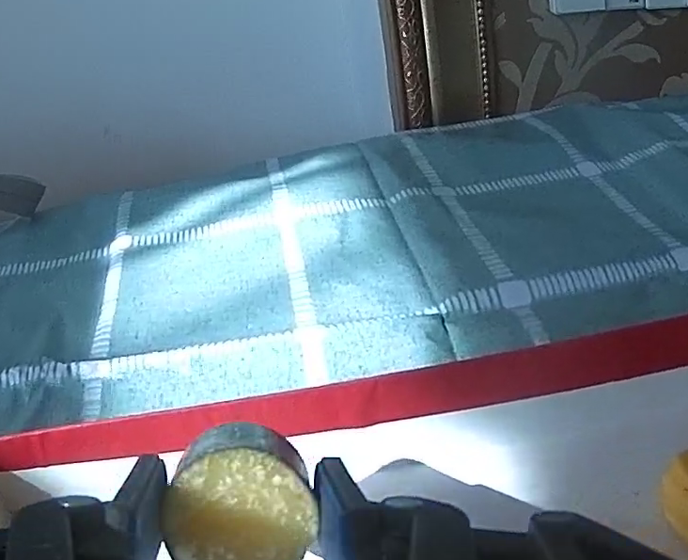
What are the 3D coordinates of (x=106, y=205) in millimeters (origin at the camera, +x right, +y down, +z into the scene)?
(-143, -46, 407)

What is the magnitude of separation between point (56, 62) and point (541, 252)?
15.57 inches

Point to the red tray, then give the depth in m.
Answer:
(360, 395), 0.217 m

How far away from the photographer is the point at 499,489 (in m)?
0.207

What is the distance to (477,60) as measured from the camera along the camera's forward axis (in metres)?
0.496

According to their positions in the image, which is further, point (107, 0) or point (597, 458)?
point (107, 0)

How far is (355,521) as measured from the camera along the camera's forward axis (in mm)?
103

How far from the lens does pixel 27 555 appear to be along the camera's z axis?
0.077 metres

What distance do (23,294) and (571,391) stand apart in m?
0.271

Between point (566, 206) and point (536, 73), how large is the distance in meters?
0.201

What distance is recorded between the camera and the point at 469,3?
1.547 ft

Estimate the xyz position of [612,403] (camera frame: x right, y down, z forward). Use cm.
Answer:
(9.2, 4.1, 22.3)

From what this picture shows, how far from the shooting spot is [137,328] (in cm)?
30.5

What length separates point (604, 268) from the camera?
0.305 m

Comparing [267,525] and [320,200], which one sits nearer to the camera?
[267,525]

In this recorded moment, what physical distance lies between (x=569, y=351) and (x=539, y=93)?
1.175 ft

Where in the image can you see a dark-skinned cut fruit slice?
(238, 527)

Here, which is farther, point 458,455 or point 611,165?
point 611,165

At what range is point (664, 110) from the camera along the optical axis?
1.478 feet
